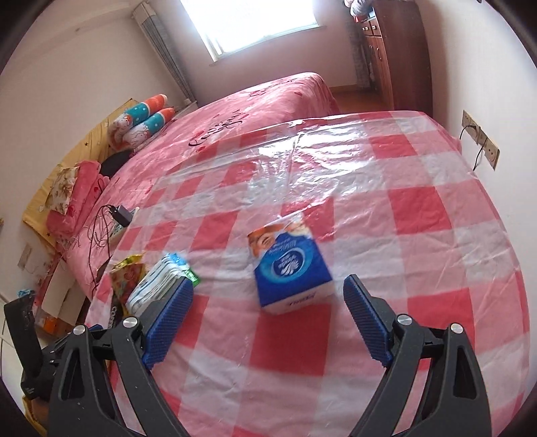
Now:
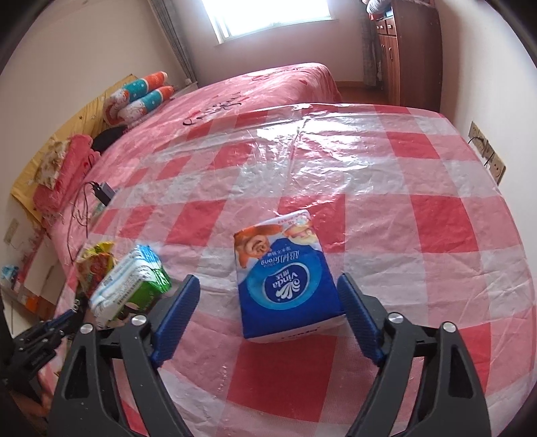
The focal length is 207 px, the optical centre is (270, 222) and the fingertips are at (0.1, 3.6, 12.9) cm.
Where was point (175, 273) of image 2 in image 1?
[202, 271]
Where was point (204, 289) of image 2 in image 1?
[226, 281]
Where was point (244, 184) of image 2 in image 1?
[252, 196]
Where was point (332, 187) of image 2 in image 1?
[323, 192]
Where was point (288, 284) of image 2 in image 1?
[289, 264]
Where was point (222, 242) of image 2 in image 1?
[238, 244]
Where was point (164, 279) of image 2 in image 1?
[194, 277]
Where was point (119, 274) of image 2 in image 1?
[154, 277]
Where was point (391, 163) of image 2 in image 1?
[372, 165]
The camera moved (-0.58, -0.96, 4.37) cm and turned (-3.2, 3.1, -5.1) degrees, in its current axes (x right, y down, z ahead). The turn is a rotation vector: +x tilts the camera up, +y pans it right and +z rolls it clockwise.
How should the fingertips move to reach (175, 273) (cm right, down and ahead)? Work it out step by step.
In image 1: (202, 271)
Lens distortion: too large to triangulate
Depth by eye ≈ 16.2 cm
Right of the camera ≈ -8.3 cm
Down from the camera ≈ 4.4 cm
Offset = (right, down, depth) - fingertips = (-8.3, 4.4, 16.2) - (0.1, 3.6, 12.9) = (-8.4, 0.8, 3.3) cm
Between the fingers? no
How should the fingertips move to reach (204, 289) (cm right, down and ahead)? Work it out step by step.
In image 1: (226, 281)
Lens distortion: too large to triangulate
Depth by eye ≈ 14.5 cm
Right of the camera ≈ -5.0 cm
Down from the camera ≈ 5.1 cm
Offset = (right, down, depth) - fingertips = (-5.0, 5.1, 14.5) - (0.1, 3.6, 12.9) = (-5.1, 1.5, 1.6) cm
Between the fingers? no
